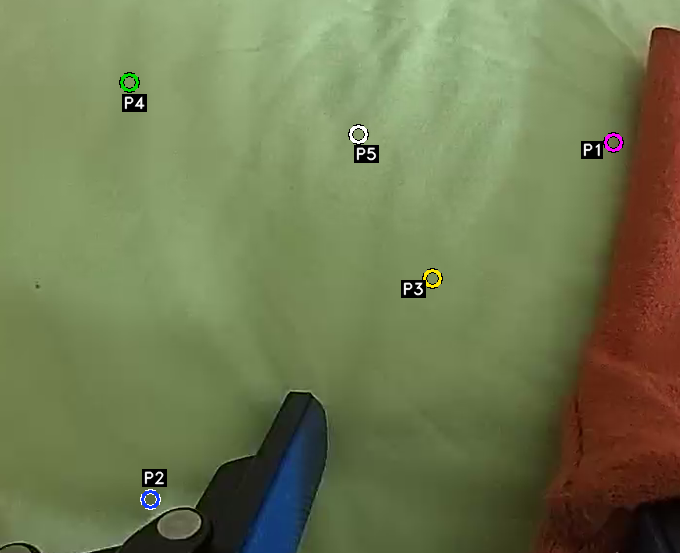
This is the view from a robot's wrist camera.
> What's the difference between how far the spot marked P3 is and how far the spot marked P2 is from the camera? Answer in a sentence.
My estimate is 3.6 cm.
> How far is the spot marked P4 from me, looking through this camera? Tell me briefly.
16.6 cm, roughly.
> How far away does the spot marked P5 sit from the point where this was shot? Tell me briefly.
Depth: 16.9 cm.
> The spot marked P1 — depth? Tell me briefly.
About 18.9 cm.
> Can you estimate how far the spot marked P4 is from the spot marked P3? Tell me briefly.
Close to 10.5 cm.
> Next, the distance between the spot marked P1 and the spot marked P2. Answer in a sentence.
The distance is about 17.8 cm.
